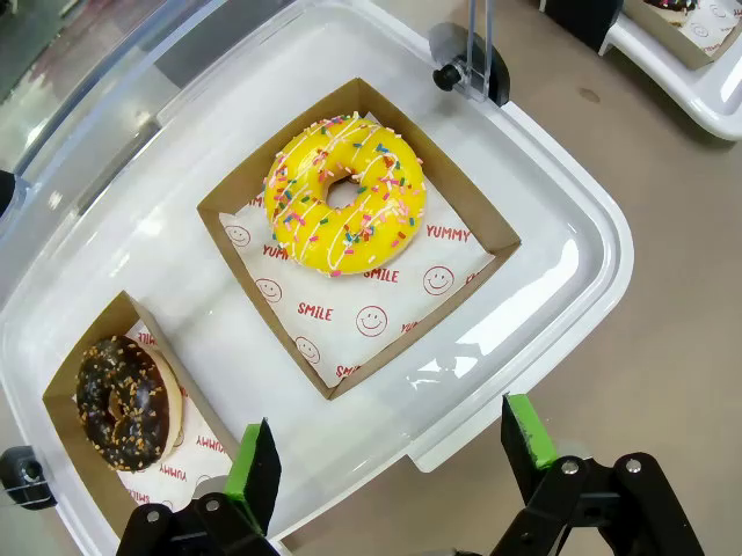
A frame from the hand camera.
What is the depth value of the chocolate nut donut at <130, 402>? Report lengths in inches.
8.7
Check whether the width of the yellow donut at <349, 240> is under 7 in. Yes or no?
yes
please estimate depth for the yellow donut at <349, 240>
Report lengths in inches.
8.5
